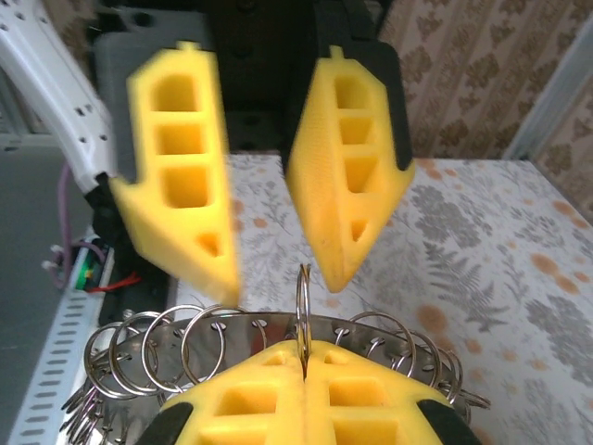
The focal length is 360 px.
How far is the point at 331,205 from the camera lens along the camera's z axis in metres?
0.10

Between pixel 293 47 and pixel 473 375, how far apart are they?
43.2cm

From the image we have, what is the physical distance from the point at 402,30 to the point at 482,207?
34.2cm

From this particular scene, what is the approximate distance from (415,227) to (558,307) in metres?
0.22

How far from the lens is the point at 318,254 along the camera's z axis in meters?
0.11

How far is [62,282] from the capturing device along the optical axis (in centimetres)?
43.7

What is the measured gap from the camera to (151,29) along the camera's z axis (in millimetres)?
94

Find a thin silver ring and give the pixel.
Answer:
[303,300]

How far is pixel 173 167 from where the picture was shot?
0.283ft

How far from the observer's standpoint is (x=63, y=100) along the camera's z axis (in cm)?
33.8

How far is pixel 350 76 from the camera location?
0.10 metres

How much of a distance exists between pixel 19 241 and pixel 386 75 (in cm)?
54.6

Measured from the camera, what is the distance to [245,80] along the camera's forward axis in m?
0.13

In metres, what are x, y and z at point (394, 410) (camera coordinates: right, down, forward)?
(0.016, 0.032, 0.060)

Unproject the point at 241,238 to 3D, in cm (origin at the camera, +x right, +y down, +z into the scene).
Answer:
(-8.4, 2.4, 52.5)

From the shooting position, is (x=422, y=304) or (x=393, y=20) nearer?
(x=422, y=304)

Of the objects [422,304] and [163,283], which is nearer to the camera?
[163,283]

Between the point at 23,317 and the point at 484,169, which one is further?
the point at 484,169
